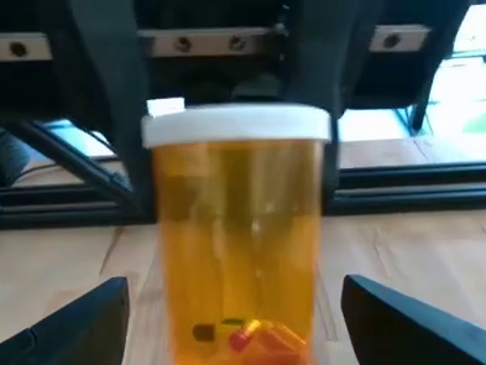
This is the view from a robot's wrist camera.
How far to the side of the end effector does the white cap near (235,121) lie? Around 0.004m left.
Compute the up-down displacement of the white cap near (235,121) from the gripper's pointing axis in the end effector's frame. It's 0.046m up.
